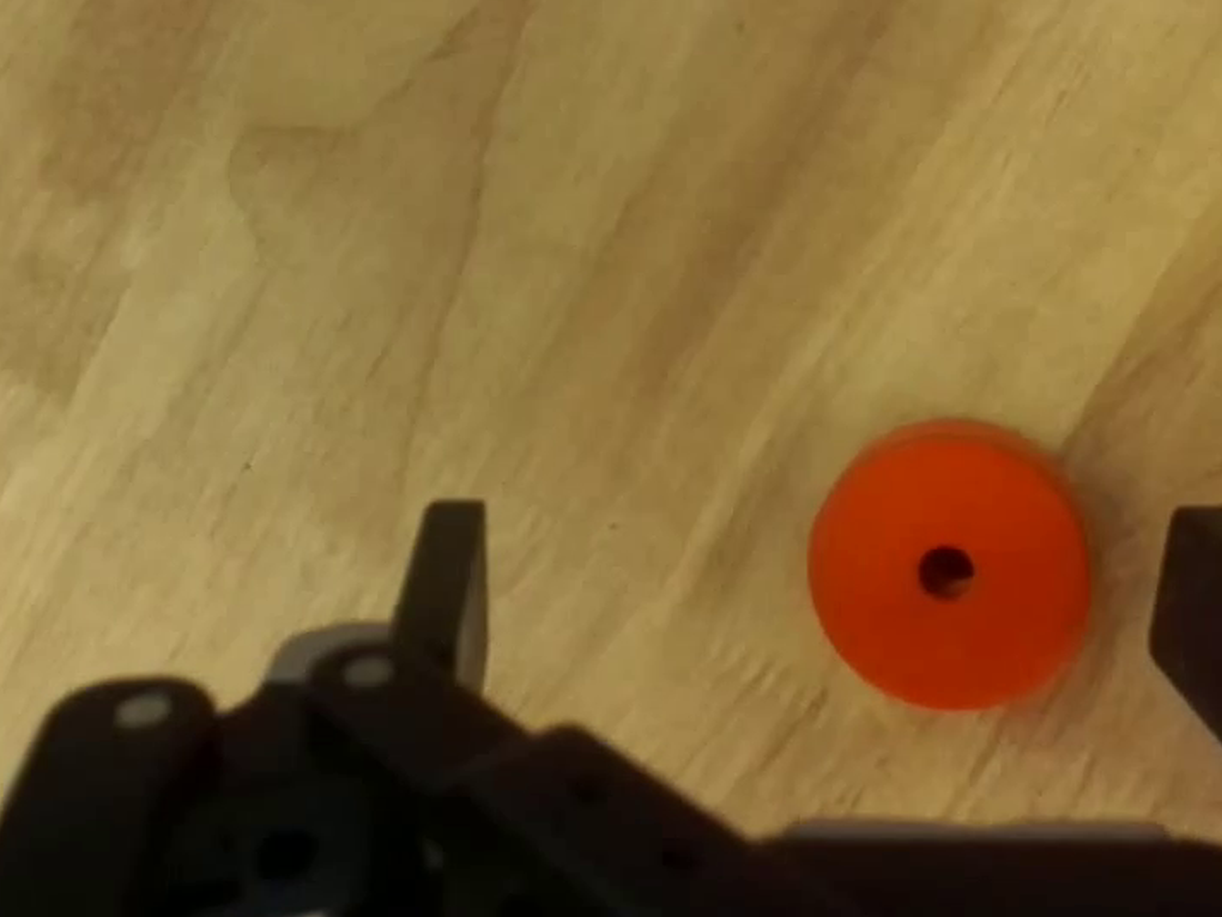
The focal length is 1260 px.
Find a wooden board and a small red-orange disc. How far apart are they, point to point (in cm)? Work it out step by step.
Wooden board: pixel (241, 160), depth ~ 22.5 cm
Small red-orange disc: pixel (949, 558), depth ~ 17.5 cm
Difference across the image ~ 13.0 cm
Depth difference = 22.5 - 17.5 = 5.0 cm
Distance = sqrt(difference across the image**2 + depth difference**2) = sqrt(13.0**2 + 5.0**2) = 13.9 cm
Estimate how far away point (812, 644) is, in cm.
19.1
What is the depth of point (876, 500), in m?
0.172
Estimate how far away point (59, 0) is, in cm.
23.9
